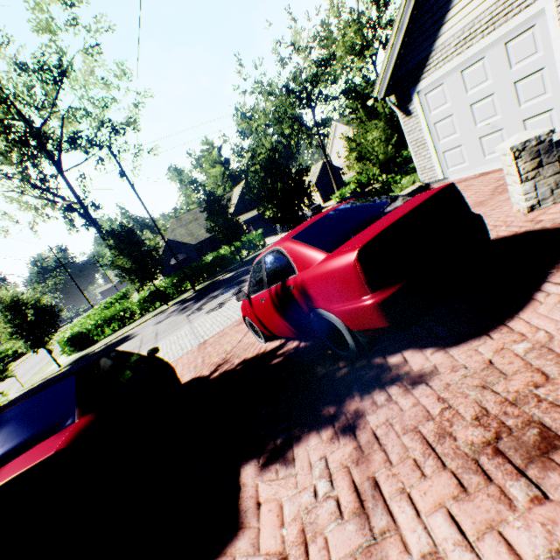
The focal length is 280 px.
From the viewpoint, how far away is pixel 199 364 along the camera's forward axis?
7.43 meters

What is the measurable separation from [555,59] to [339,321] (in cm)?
828

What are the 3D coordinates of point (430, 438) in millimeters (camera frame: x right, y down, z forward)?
(942, 991, 1747)

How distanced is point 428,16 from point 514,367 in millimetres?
9911

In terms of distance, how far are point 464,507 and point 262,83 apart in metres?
33.9

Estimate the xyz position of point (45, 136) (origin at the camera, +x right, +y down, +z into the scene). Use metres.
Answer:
(-16.91, -10.30, 20.16)

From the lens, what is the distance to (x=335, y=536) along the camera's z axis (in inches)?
62.1

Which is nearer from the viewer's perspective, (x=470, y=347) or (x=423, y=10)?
(x=470, y=347)

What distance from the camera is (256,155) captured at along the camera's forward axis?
13922 millimetres

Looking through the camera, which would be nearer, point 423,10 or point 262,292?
point 262,292

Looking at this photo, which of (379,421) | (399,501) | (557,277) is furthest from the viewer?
(557,277)

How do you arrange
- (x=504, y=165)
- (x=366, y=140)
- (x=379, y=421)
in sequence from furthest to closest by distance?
(x=366, y=140) > (x=504, y=165) > (x=379, y=421)

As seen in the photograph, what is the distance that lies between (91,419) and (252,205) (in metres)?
37.4

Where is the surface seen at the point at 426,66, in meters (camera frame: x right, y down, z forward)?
(4.29, -6.26, 8.20)

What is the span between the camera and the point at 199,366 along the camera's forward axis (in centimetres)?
724

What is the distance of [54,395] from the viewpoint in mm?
2770

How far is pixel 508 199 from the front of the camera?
5.12m

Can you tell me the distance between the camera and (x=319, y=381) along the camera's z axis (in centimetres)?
306

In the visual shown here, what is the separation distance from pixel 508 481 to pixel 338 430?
3.78 ft

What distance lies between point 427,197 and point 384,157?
1667 cm

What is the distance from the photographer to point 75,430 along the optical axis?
7.47 feet

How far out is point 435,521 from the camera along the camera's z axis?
4.48 ft

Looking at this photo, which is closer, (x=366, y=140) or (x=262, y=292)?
(x=262, y=292)
